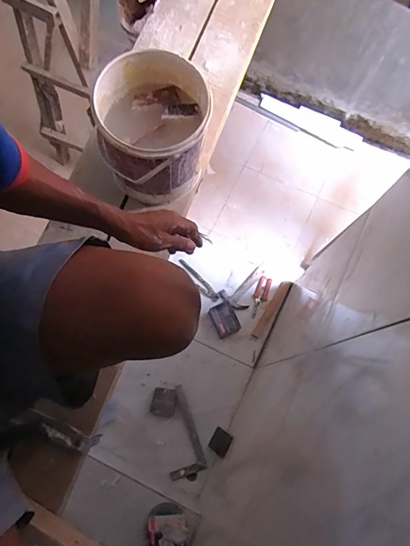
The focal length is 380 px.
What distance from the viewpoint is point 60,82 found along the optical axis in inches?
73.50

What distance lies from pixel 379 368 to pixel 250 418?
49.0 cm

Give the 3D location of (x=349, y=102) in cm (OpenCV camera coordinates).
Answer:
(93.4, -110.3, 255.9)

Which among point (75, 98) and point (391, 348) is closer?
point (391, 348)

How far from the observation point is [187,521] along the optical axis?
3.548 feet

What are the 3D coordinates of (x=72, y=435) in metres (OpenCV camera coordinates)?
(-0.225, 0.278, 0.634)

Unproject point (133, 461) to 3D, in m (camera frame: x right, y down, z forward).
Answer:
(-0.259, 0.689, 1.360)

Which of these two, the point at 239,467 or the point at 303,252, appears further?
the point at 303,252

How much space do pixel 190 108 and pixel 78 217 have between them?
0.296 m

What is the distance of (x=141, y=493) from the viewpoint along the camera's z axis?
1.138 m

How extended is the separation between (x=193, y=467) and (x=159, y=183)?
1088 millimetres

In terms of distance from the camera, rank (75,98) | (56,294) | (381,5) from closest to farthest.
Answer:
(56,294), (381,5), (75,98)

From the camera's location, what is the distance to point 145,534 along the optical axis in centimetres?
105.2

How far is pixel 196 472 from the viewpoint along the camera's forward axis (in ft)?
4.405

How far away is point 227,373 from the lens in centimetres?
147.1

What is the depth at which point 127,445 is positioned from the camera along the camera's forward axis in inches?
54.21

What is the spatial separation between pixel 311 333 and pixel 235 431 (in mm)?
472

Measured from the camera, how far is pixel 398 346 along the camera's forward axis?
131.4 centimetres

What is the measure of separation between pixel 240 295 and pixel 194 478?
2.284ft

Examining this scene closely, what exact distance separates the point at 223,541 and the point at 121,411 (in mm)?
557

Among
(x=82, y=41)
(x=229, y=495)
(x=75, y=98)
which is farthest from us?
(x=75, y=98)

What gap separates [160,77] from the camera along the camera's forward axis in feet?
2.200

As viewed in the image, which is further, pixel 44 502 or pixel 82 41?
pixel 82 41
